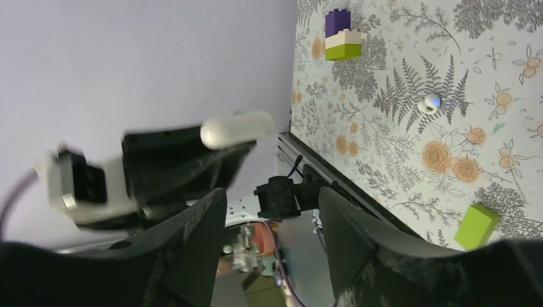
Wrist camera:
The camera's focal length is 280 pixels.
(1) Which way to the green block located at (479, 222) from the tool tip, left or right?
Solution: My answer: right.
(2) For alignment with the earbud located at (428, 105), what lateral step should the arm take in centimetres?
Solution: Something like 18.7 cm right.
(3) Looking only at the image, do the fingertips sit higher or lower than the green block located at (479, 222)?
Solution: The fingertips are higher in the image.
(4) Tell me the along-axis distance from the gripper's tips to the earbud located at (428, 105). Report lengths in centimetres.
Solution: About 17.8 cm.
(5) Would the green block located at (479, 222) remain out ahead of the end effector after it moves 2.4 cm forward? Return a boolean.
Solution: True
